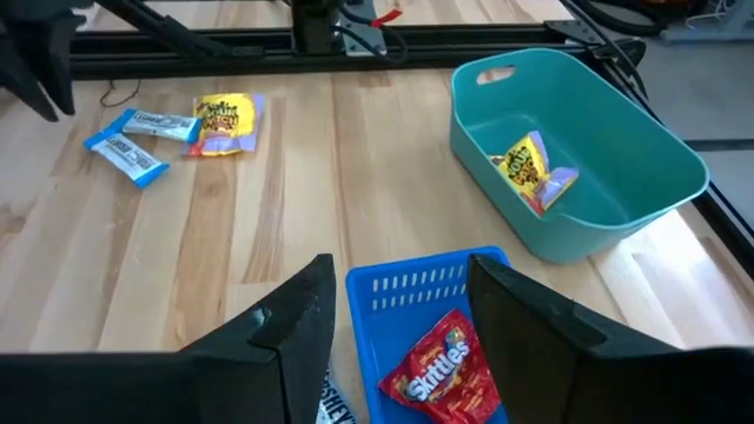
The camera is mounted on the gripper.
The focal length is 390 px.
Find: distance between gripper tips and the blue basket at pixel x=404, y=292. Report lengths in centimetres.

~18.0 centimetres.

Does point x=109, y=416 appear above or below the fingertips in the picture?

Below.

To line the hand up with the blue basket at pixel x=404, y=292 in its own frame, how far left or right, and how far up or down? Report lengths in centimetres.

Right: 1.1 centimetres and down: 10.2 centimetres.

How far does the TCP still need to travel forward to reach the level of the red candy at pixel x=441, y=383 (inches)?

~4.1 inches.

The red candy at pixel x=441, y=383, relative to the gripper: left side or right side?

Right.

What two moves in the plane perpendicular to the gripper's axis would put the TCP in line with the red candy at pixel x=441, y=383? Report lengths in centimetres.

Right: 3.4 centimetres and down: 14.4 centimetres.

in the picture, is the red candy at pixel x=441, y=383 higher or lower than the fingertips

Lower.

